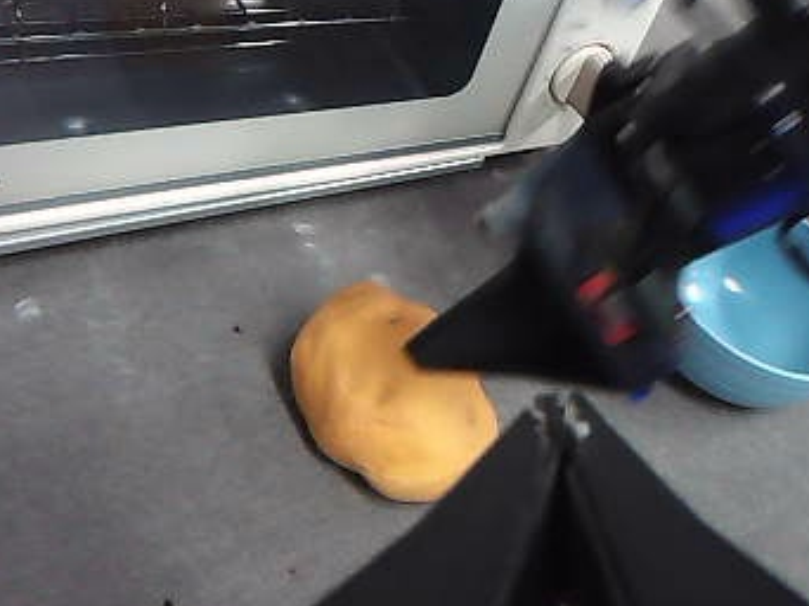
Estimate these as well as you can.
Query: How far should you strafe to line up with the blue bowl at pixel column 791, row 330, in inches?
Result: right: 4.6 inches
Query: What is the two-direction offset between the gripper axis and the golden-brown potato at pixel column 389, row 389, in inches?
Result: left: 2.5 inches, then down: 5.1 inches
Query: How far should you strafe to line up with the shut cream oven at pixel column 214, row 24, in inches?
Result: left: 5.1 inches
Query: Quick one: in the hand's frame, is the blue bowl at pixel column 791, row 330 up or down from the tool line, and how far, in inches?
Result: down: 6.9 inches
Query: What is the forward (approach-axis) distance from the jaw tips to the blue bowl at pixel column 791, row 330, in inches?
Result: 15.0 inches
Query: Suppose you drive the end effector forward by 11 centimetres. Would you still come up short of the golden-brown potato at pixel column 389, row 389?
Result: yep
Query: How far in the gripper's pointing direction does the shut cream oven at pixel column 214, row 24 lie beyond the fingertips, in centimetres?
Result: 29.3 centimetres
